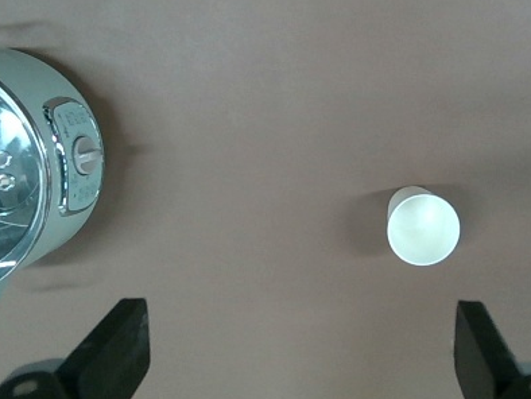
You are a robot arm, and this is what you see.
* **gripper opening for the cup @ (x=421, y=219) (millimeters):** 75
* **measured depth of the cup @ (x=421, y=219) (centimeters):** 55.2
